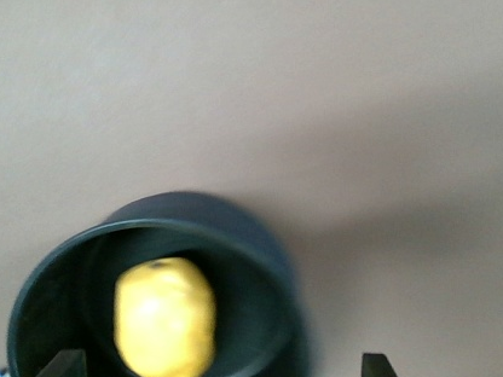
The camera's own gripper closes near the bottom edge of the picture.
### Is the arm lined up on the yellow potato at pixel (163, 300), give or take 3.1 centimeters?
nope

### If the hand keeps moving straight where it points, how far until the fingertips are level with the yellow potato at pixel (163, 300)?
4.5 inches

